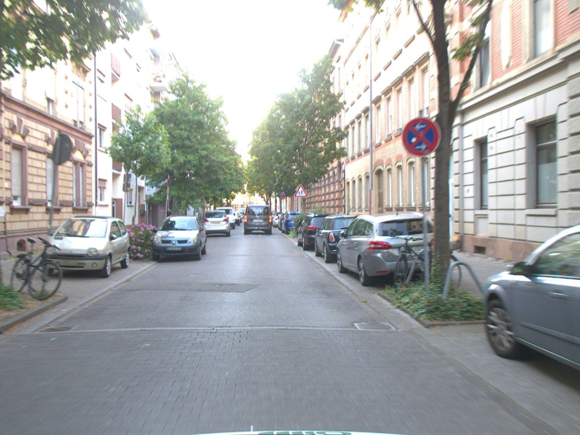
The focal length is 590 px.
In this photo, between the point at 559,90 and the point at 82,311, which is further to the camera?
the point at 559,90

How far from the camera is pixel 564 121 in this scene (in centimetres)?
1306

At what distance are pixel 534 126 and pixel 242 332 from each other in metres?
10.5

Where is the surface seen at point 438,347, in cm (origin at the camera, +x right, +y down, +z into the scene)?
(175, 146, 697)

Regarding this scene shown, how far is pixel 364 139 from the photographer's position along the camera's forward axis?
36204 mm

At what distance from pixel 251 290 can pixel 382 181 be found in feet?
66.0

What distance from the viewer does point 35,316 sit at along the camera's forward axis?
30.2ft

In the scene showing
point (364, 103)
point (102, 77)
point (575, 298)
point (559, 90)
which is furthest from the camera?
point (364, 103)

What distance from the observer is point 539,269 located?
225 inches

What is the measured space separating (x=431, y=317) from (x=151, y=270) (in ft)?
32.6

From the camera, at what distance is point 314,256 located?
67.0ft

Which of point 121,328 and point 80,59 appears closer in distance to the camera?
point 121,328

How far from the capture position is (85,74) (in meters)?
27.8

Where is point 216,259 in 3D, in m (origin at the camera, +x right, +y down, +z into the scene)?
(-2.46, 1.32, 19.58)

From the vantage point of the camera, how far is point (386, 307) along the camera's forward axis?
9.68m

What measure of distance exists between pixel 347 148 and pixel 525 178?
2865cm

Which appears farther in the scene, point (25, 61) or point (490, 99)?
point (490, 99)

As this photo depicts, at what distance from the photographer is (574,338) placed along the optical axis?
4961 mm

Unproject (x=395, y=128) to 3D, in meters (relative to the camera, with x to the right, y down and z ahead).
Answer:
(5.10, -4.08, 28.38)

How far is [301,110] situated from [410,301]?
87.4 feet

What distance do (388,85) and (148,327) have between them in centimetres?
2308

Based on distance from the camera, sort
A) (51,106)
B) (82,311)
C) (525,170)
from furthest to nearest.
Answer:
(51,106) → (525,170) → (82,311)

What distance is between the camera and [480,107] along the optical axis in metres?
17.9
